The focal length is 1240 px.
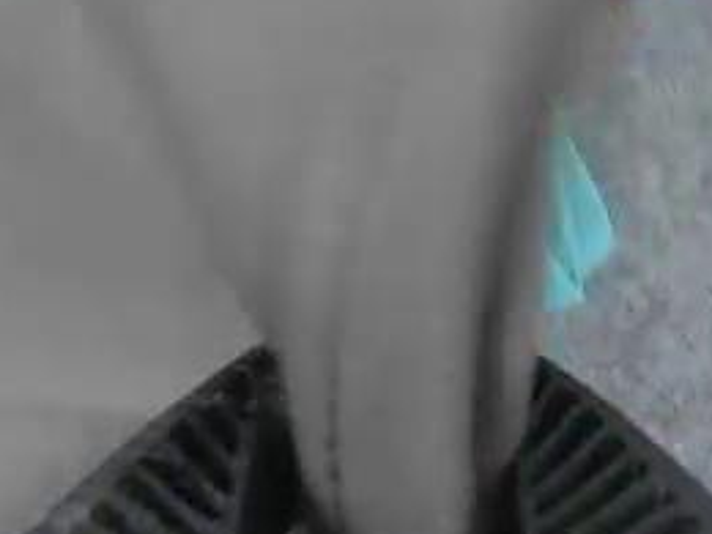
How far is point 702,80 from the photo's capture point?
244mm

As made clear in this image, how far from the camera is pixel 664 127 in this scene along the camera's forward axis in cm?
24.5

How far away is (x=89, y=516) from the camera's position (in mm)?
85

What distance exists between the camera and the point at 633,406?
0.250 metres
